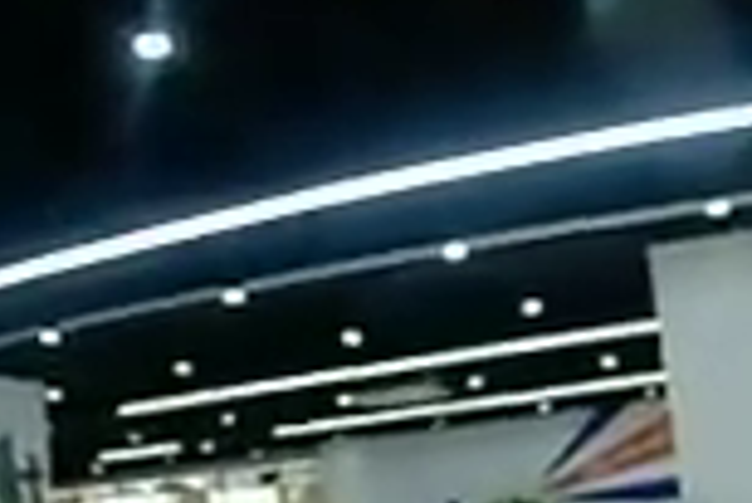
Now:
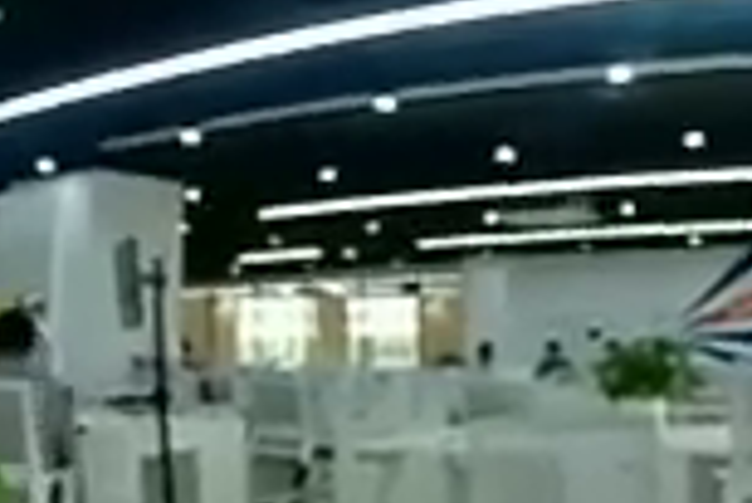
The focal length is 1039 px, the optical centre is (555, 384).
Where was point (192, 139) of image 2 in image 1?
[52, 339]
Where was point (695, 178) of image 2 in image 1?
[538, 344]
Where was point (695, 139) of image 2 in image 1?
[534, 306]
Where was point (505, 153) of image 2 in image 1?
[352, 336]
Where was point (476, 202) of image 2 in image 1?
[327, 386]
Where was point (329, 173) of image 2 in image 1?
[185, 367]
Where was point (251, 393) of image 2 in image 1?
out of view
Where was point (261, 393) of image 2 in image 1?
out of view
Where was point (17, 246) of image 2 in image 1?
out of view
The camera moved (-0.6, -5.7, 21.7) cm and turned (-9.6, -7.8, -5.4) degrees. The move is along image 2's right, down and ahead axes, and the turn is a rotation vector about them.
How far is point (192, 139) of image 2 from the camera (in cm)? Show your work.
Same point in image 1: (52, 339)
Lens distortion: too large to triangulate
Depth by eye ~ 498.6 cm
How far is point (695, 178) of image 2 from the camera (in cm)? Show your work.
Same point in image 1: (538, 344)
Lens distortion: small
Without the rotation = (538, 344) rotated by (9.6, 7.8, 5.4) degrees = (694, 171)
Parallax in y = 171 - 178 = -7 px, too small to triangulate
Depth by eye ~ 468.0 cm
